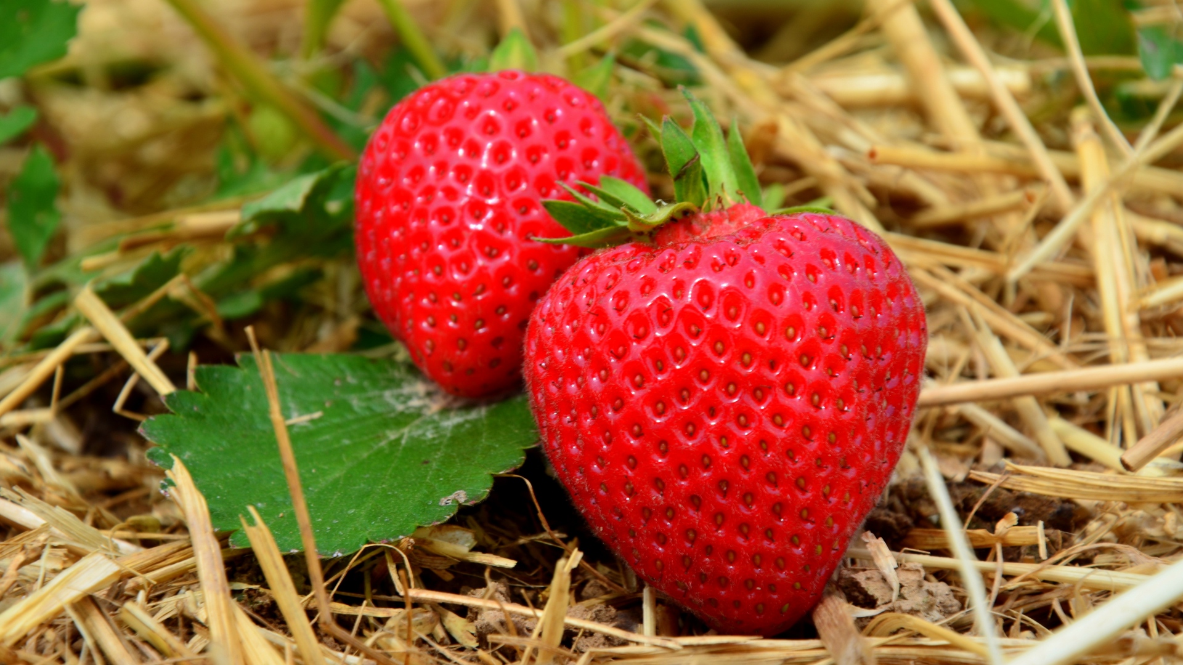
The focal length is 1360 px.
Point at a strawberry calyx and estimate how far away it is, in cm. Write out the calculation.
Location: (694, 185)
Opposite edges: (535, 239), (745, 149)
Size in pixels = √((745 - 535)² + (239 - 149)²) = 228 px
Real size ≈ 2.2 cm
Depth = focal length × real size / size in pixels = 1360 × 2.2 / 228 = 13.1 cm
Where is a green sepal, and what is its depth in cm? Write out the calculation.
Location: (712, 151)
Opposite edges: (684, 88), (727, 197)
Size in pixels = √((727 - 684)² + (197 - 88)²) = 117 px
Real size ≈ 1.2 cm
Depth = focal length × real size / size in pixels = 1360 × 1.2 / 117 = 13.9 cm
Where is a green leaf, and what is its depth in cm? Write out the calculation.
Location: (339, 446)
Opposite edges: (143, 432), (533, 443)
Size in pixels = √((533 - 143)² + (443 - 432)²) = 390 px
Real size ≈ 4.1 cm
Depth = focal length × real size / size in pixels = 1360 × 4.1 / 390 = 14.3 cm
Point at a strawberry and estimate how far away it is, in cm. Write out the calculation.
Location: (724, 382)
Opposite edges: (691, 98), (762, 633)
Size in pixels = √((762 - 691)² + (633 - 98)²) = 540 px
Real size ≈ 4.9 cm
Depth = focal length × real size / size in pixels = 1360 × 4.9 / 540 = 12.3 cm
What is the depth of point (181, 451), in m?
0.140
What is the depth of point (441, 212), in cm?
14.1
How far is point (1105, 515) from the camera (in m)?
0.139
